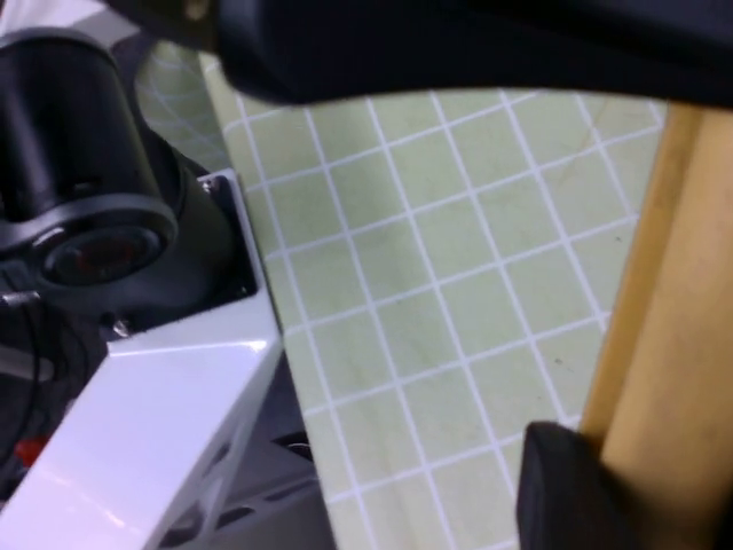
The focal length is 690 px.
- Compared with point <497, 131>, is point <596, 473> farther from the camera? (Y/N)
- N
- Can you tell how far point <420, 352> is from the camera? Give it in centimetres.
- About 38.6 centimeters
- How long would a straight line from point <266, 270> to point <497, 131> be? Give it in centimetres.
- About 16.1 centimeters
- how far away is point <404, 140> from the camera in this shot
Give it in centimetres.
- About 41.9 centimeters
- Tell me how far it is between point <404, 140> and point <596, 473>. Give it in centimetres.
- About 34.1 centimeters
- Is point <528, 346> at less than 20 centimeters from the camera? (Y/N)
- N
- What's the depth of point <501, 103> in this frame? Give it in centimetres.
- About 41.8 centimeters
